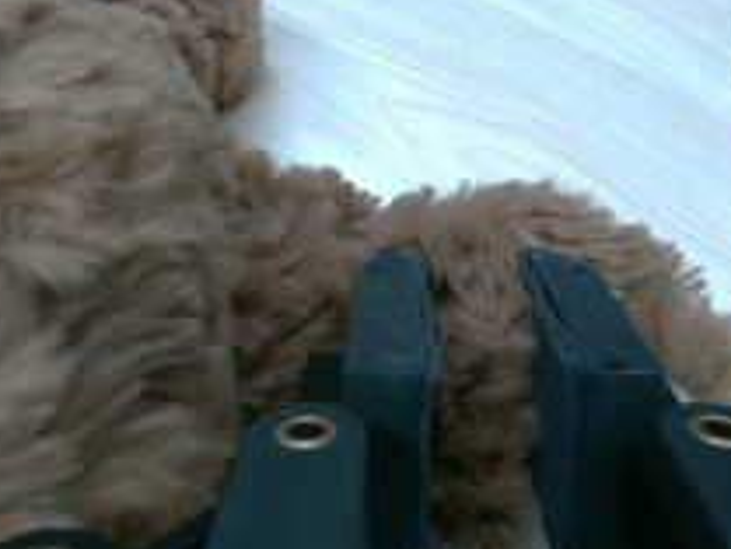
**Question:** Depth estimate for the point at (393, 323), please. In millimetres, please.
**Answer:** 87 mm

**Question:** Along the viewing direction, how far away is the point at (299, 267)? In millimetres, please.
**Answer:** 117 mm

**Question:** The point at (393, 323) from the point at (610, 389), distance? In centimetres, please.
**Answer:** 2.5 cm

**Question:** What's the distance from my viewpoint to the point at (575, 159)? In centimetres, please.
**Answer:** 19.2 cm

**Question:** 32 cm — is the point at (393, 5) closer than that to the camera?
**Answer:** yes

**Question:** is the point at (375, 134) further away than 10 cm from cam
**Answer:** yes

